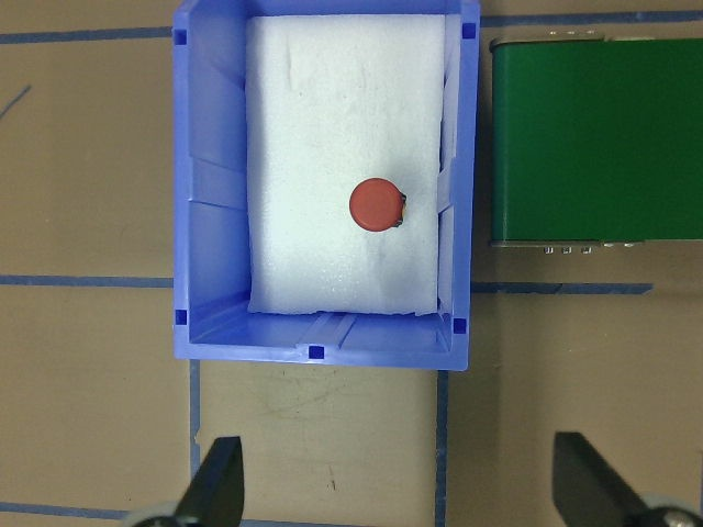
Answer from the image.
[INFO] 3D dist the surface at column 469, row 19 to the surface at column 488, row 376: 30 cm.
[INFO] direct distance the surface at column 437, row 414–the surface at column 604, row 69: 32 cm.
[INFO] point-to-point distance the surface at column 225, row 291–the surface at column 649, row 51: 37 cm.
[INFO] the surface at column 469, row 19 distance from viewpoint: 32 cm.
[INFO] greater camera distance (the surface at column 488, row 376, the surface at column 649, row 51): The surface at column 488, row 376.
